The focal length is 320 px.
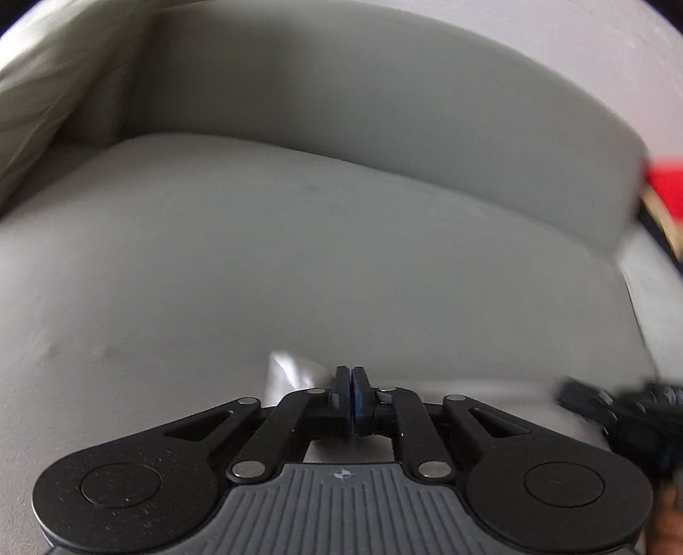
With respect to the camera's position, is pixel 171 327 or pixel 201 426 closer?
pixel 201 426

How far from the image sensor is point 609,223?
1.246ft

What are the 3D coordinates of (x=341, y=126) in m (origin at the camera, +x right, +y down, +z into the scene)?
(-0.004, -0.240, 0.393)

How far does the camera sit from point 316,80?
372 millimetres

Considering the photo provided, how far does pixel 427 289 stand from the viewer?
0.629ft

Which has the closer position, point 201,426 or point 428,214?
point 201,426

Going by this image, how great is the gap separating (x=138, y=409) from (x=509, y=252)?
0.288 m

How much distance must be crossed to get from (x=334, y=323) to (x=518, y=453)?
0.358 ft

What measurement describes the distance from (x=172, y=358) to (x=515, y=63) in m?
0.543

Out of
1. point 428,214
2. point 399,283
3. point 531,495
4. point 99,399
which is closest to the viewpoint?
point 531,495

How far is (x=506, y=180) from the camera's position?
1.273ft

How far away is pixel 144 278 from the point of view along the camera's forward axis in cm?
15.1

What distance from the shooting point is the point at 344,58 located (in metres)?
0.357

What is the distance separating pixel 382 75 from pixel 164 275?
39.4 cm

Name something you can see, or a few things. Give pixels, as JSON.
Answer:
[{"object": "white garment", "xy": [295, 374]}]

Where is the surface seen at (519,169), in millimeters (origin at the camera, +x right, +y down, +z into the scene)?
(252, -188, 380)

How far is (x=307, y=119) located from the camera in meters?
0.394

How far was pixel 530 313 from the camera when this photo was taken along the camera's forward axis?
200 mm
